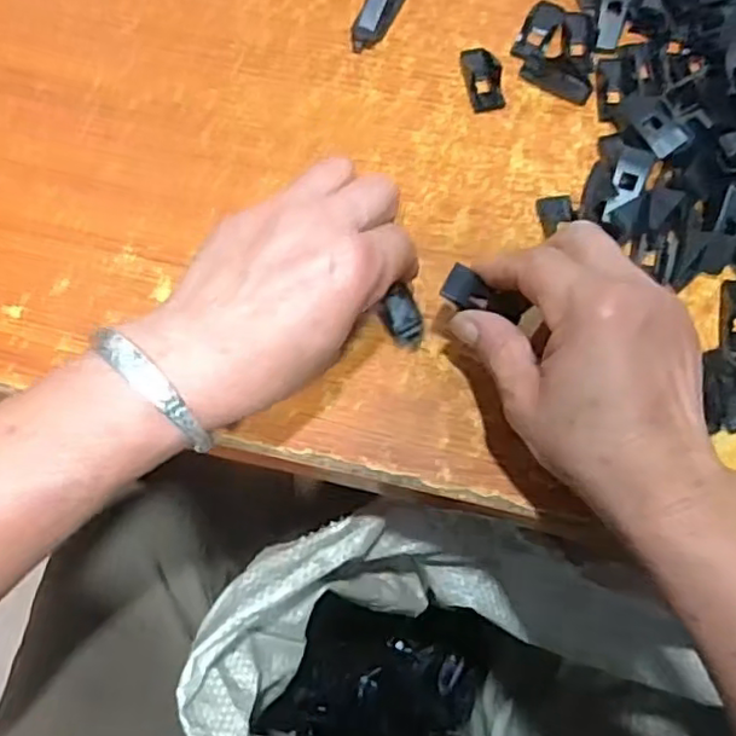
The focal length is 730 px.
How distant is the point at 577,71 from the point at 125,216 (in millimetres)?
269

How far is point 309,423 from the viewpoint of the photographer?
1.174 ft

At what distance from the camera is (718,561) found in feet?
0.880

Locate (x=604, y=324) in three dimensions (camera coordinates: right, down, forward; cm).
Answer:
(8.7, -1.5, 28.4)

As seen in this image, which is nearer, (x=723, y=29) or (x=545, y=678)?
(x=723, y=29)

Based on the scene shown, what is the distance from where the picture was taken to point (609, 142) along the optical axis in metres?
0.427

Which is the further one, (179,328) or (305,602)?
(305,602)

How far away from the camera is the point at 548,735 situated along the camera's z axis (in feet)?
2.118

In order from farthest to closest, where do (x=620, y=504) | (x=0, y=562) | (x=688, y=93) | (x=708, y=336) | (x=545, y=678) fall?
(x=545, y=678) → (x=688, y=93) → (x=708, y=336) → (x=620, y=504) → (x=0, y=562)

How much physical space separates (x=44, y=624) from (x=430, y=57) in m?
0.425

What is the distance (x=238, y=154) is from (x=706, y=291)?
26.0 cm

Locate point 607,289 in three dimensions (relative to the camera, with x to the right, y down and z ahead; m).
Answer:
(0.088, -0.028, 0.288)

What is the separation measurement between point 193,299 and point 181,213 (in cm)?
12.9

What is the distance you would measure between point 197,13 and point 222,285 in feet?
0.807

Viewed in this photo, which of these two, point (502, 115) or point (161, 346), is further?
point (502, 115)

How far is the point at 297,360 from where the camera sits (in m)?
0.291

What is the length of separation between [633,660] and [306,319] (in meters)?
0.333

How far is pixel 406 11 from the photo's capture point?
1.505ft

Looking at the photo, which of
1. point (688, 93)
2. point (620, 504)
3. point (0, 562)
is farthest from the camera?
point (688, 93)

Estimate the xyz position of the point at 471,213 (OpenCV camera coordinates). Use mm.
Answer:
(54, -82, 408)

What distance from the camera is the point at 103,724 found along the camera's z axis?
1.288 ft

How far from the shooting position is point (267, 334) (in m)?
0.284

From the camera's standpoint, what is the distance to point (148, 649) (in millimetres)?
419
